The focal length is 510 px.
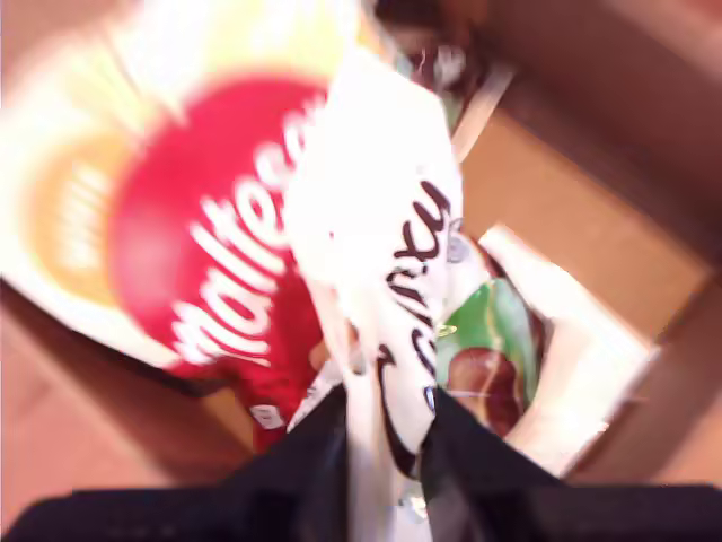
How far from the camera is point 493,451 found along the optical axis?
0.09 meters

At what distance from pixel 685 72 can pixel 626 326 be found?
0.302ft

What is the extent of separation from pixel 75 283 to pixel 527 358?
13.9cm

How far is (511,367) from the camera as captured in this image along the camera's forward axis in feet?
0.53

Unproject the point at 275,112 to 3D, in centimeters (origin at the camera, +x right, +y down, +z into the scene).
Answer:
(-2.5, -4.5, 13.9)

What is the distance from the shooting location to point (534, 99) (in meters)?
0.22

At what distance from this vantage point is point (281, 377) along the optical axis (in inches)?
5.91

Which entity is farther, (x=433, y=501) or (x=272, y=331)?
(x=272, y=331)

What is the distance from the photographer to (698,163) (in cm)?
19.4

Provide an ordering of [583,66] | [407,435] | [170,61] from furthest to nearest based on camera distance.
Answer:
[583,66] → [170,61] → [407,435]

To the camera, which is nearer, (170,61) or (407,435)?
(407,435)

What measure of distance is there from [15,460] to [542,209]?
0.24 meters

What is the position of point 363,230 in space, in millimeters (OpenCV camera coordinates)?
(-1, -10, 113)

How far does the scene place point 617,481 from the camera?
0.19 meters

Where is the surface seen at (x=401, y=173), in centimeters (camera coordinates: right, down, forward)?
(0.7, -2.4, 11.7)

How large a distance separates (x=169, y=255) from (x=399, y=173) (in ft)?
0.23

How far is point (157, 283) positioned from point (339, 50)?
82mm

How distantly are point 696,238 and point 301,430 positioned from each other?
18.2 centimetres

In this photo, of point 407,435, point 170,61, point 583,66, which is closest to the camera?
point 407,435

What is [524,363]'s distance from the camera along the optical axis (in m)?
0.17

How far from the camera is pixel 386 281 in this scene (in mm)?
109

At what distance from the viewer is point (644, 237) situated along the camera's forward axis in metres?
0.20

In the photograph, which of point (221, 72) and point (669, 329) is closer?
point (221, 72)
